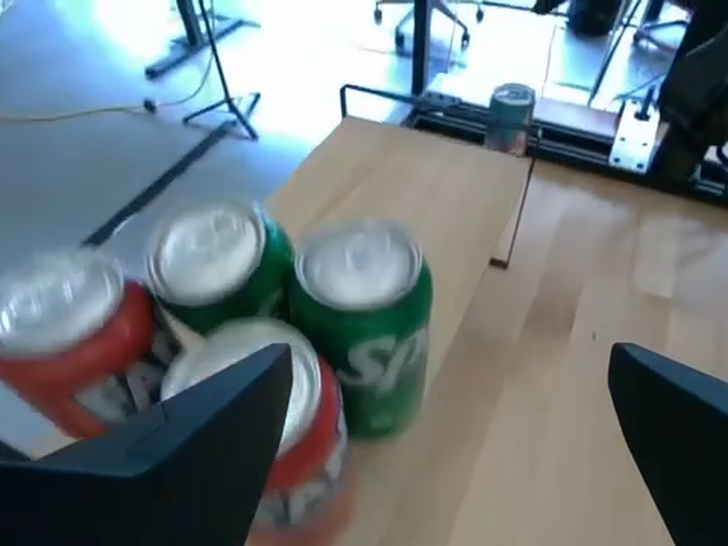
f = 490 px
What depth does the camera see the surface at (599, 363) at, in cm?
47.2 cm

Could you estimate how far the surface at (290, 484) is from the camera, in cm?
17.1 cm

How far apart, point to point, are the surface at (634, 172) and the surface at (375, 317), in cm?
58.8 cm

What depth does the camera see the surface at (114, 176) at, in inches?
83.6 in

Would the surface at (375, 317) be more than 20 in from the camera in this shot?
no

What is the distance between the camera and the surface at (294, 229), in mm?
409 mm

